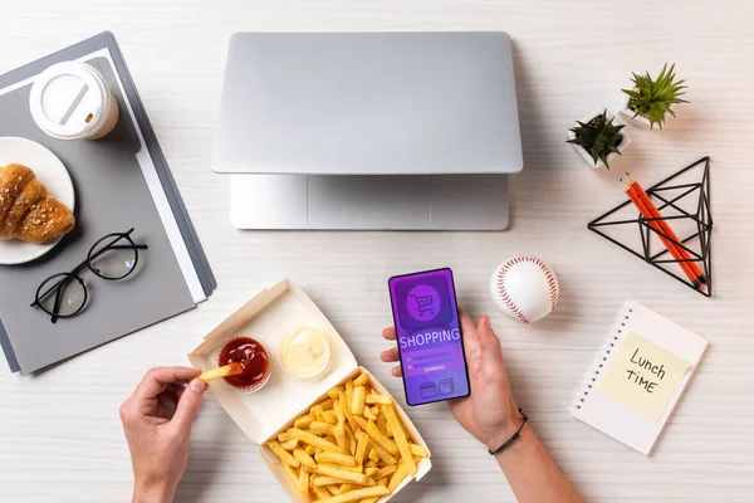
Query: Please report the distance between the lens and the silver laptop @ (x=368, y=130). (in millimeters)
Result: 742 millimeters
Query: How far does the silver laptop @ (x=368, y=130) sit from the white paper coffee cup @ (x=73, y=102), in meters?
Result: 0.333 meters
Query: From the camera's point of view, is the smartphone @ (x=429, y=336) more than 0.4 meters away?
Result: Yes
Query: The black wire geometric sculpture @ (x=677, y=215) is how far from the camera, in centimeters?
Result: 84.9 centimeters
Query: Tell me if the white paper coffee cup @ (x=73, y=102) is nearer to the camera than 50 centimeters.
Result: No
